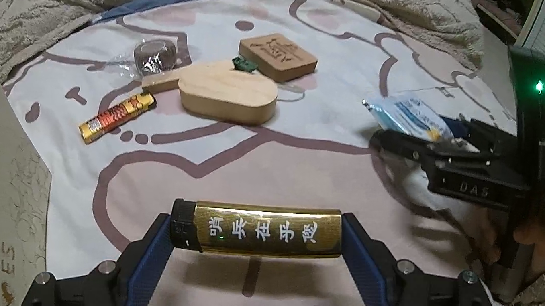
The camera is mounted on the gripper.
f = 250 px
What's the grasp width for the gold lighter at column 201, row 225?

2 cm wide.

